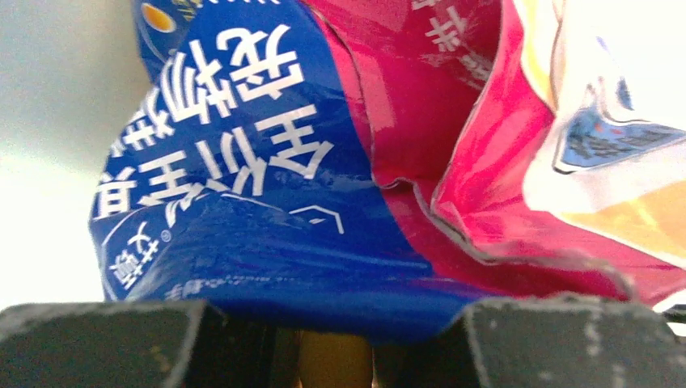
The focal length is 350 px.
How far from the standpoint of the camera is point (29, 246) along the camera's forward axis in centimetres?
12.6

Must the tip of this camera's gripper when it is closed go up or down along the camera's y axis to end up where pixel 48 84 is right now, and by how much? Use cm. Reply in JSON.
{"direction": "up", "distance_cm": 5.8}

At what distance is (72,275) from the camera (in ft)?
0.471

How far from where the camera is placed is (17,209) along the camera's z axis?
0.121 m

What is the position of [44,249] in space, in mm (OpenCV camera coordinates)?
(-115, 21, 131)

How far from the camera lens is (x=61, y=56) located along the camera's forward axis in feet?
0.428

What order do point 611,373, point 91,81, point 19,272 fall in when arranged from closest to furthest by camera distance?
1. point 611,373
2. point 19,272
3. point 91,81

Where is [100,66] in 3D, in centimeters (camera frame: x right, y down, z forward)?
(-10.5, -5.5, 14.7)

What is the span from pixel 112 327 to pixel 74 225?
0.143m

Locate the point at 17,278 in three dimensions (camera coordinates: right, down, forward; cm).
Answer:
(-11.7, 3.0, 12.3)

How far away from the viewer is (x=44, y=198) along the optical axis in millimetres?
129

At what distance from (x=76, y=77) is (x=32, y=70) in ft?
0.054

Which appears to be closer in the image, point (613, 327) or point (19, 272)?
point (613, 327)

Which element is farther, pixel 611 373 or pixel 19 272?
pixel 19 272

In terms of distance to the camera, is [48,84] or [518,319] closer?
[518,319]

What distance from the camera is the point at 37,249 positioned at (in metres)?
0.129

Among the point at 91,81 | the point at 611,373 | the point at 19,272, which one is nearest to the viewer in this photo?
the point at 611,373

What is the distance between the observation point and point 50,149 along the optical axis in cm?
13.0

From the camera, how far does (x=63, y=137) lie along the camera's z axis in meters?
0.134

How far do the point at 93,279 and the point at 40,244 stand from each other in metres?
0.031

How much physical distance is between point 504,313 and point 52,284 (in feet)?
0.552

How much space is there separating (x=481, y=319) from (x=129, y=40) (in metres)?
0.191

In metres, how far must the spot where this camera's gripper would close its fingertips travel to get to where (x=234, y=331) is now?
0.113

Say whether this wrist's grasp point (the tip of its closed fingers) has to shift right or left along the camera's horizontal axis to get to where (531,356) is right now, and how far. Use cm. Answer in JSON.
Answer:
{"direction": "right", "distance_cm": 1.9}

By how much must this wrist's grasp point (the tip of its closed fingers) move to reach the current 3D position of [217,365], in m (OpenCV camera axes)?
(-0.010, -0.002, -0.117)

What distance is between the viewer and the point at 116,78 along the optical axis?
15.7 cm
